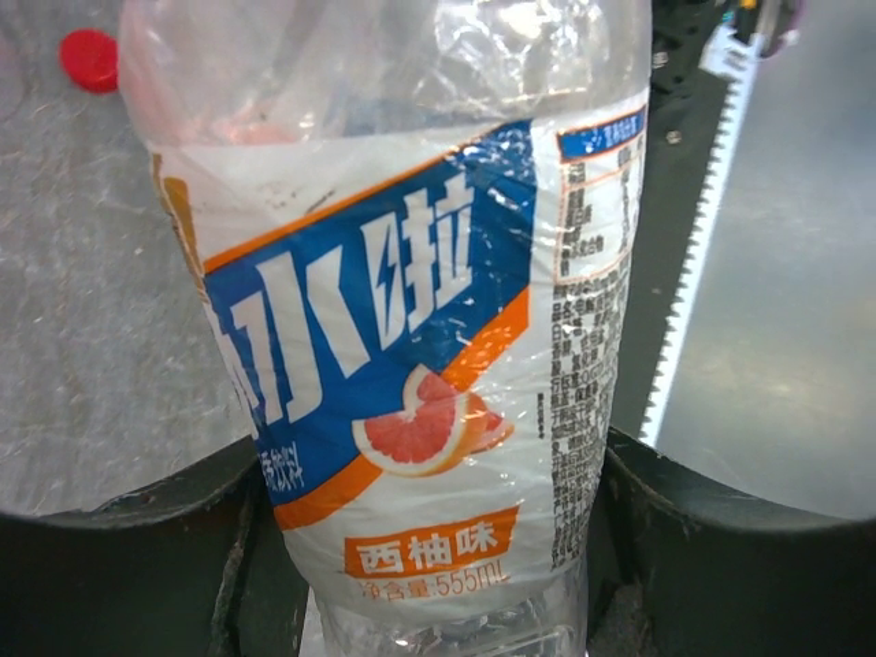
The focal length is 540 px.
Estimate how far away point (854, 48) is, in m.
0.42
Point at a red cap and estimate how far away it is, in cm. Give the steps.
Location: (89, 51)
Opposite edges: (88, 29), (88, 91)
Size in pixels = 91 - 29 = 62 px
True size ~ 3.2 cm
Depth = focal length * true size / size in pixels = 540 * 3.2 / 62 = 27.9 cm
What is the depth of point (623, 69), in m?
0.06
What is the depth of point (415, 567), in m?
0.08
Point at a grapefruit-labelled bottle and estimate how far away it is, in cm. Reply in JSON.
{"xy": [400, 181], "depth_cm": 5.8}
